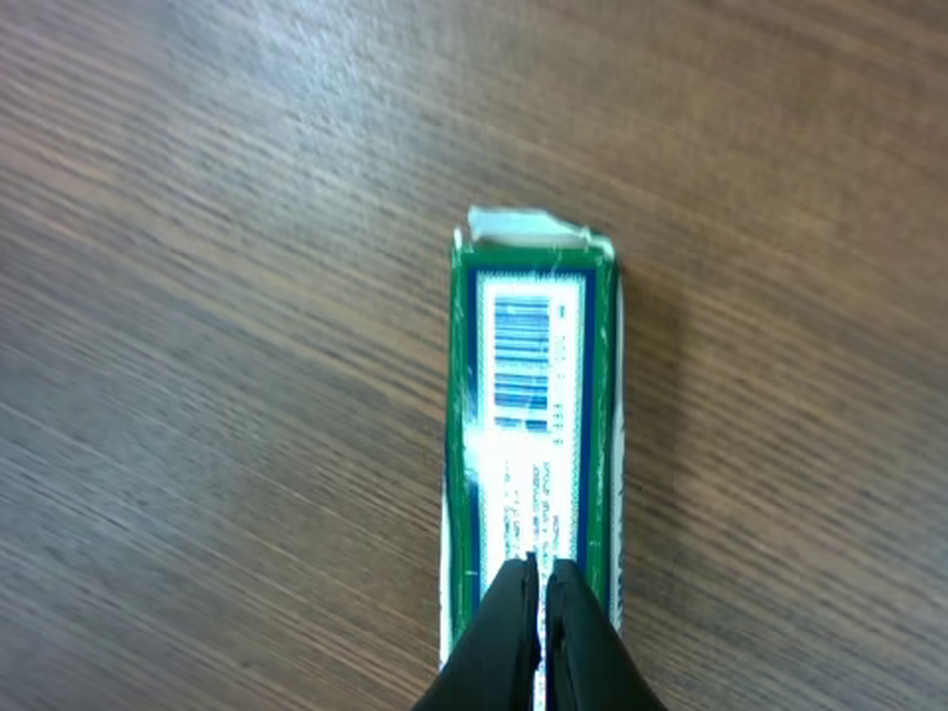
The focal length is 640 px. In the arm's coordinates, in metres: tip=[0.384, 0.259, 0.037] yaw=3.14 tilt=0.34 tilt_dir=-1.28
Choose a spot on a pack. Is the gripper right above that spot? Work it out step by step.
Pack: at (530, 474)
Where the gripper would land: (549, 548)
Gap right in the picture ≈ -0.003 m
Gap up in the picture ≈ 0.013 m
Picture right, in the arm's axes = (cos(yaw), sin(yaw)) = (cos(3.14), sin(3.14)) = (-1.000, 0.002)
Picture up, in the arm's axes = (-sin(yaw), cos(yaw)) = (-0.002, -1.000)
Move = gap right · picture right + gap up · picture up = -0.003 · (-1.000, 0.002) + 0.013 · (-0.002, -1.000) = (0.003, -0.013) m
New position = tip + move = (0.384, 0.259) + (0.003, -0.013) = (0.387, 0.246) m
Length of the move = √(0.003² + (-0.013)²) = 0.013 m
Lined up (within 0.02 m)? 0.013 < 0.02, so yes
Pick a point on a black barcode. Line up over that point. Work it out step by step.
Black barcode: at (522, 356)
Where the gripper would land: (549, 548)
Gap right in the picture ≈ -0.004 m
Gap up in the picture ≈ 0.033 m
Picture right, in the arm's axes = (cos(yaw), sin(yaw)) = (cos(3.14), sin(3.14)) = (-1.000, 0.002)
Picture up, in the arm's axes = (-sin(yaw), cos(yaw)) = (-0.002, -1.000)
Move = gap right · picture right + gap up · picture up = -0.004 · (-1.000, 0.002) + 0.033 · (-0.002, -1.000) = (0.004, -0.033) m
New position = tip + move = (0.384, 0.259) + (0.004, -0.033) = (0.388, 0.226) m
Length of the move = √(0.004² + (-0.033)²) = 0.033 m
Lined up to begin with (within 0.02 m)? 0.033 ≥ 0.02, so no
